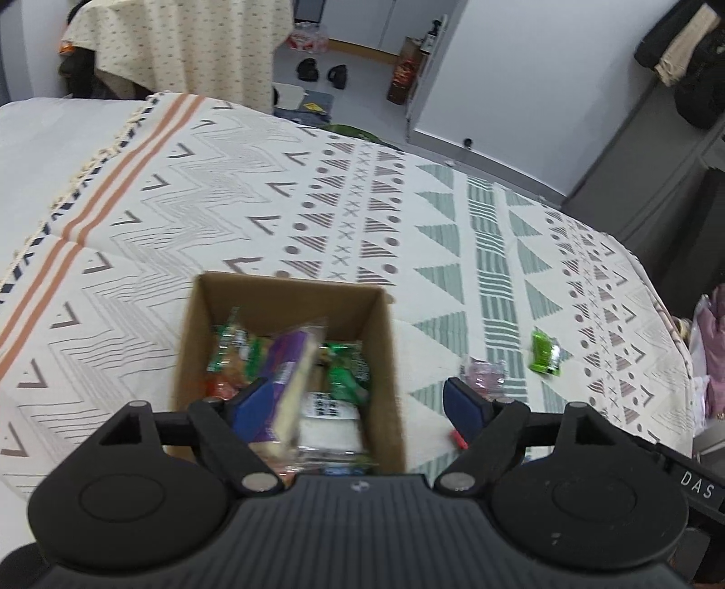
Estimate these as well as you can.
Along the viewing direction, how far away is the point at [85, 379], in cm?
25 centimetres
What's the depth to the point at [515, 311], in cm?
43 centimetres
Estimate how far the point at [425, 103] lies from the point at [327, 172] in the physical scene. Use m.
1.10 metres
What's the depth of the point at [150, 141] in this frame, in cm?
46 centimetres
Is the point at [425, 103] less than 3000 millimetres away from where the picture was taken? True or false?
true
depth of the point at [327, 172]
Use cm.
51 centimetres
